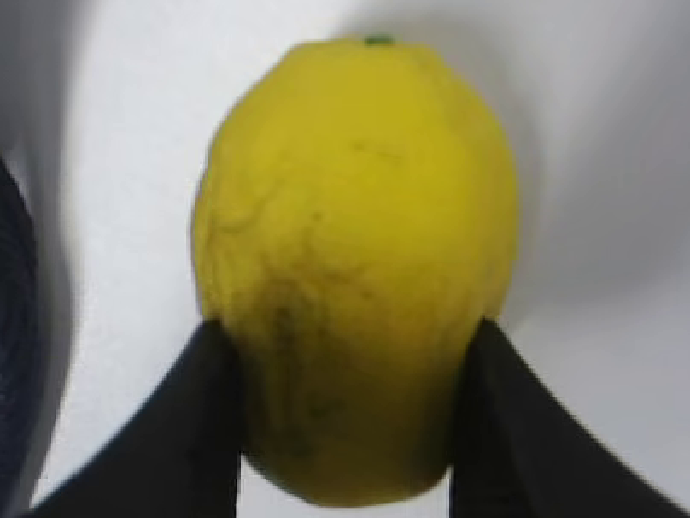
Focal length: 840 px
The camera depth at the point at (x=76, y=284) is 15.3 cm.
The depth of the point at (x=108, y=272) exceeds that of the point at (x=421, y=274) by 4.8 cm.
The estimated depth of the point at (x=540, y=406) from the camera is 9.3 cm.
Measured point to point, the point at (x=540, y=406) and the point at (x=268, y=238) are 3.7 cm apart.
The estimated depth of the point at (x=268, y=238) from the camera is 10.4 cm.
The distance between the lens and the point at (x=316, y=469) is 11.3 cm.
The distance of the point at (x=316, y=469) from the point at (x=108, y=272) is about 6.0 cm.
The z-distance from the camera to the point at (x=354, y=404) is 10.8 cm.
